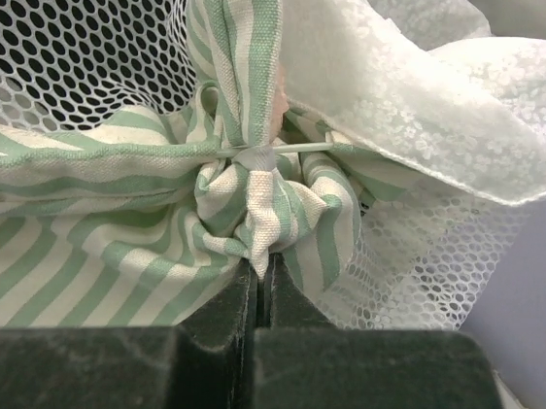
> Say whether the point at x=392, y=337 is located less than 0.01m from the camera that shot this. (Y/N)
N
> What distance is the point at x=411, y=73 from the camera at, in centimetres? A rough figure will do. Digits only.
15
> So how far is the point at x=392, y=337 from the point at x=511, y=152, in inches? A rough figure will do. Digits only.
6
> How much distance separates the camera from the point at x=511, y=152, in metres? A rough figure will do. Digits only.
0.15
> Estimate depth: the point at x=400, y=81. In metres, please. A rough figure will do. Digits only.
0.15
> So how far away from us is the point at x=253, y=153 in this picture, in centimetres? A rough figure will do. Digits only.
12
